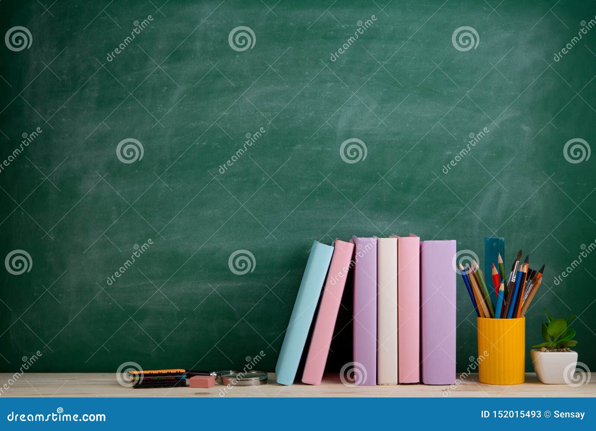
How much distance separates the camera from the green colored pencil at (484, 288) (cm)? No need to be exact. -> 115
Calculate the distance from the magnifying glass at (233, 377) to the spot at (276, 61). (in cm) No need to be exact. -> 52
Compared with the spot at (420, 85), is the light blue book at (303, 312) farther from the camera? -> No
The magnifying glass at (233, 377) — depth (cm)? No need to be exact. -> 115
Camera distance of the yellow pencil cup at (501, 350) (cm)? No need to be exact. -> 114
quick q: the spot at (201, 303) under 60cm from the cam? -> No
Give me the range from the camera to the spot at (550, 365). (in cm) No need to be exact. -> 115
